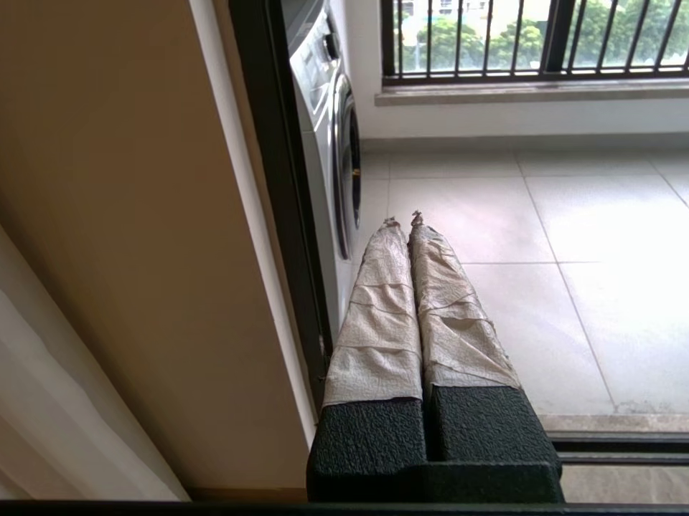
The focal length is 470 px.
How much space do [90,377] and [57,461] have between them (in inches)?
4.94

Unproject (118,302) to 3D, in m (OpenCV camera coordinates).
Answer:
(-0.325, 0.064, 0.686)

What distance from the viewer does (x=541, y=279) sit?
1724 mm

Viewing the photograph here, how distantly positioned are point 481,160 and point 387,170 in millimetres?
471

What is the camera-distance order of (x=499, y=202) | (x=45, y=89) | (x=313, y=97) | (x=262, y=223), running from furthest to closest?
(x=499, y=202) > (x=313, y=97) > (x=262, y=223) > (x=45, y=89)

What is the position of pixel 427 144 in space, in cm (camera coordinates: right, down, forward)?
(44.5, -60.9, 250.7)

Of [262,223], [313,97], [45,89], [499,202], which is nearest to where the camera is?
[45,89]

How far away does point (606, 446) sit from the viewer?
113.9 cm

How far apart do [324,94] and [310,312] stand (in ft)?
1.775

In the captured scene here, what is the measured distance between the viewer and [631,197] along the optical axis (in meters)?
2.028

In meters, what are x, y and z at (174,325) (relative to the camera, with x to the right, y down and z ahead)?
(-0.255, 0.102, 0.715)

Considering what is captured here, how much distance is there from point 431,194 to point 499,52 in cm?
86.6

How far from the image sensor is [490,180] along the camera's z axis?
220.2cm

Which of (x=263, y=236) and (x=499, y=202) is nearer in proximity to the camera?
(x=263, y=236)

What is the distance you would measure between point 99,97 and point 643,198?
219.9cm

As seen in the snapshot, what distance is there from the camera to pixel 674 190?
6.660 ft

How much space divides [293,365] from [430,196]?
1.489 metres

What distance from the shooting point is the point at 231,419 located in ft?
2.919

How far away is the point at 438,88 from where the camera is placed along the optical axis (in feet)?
7.849

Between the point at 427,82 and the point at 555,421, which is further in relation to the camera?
the point at 427,82

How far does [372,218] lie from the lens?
81.88 inches

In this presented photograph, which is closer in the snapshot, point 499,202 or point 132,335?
point 132,335

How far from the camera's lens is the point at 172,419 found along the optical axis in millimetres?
903
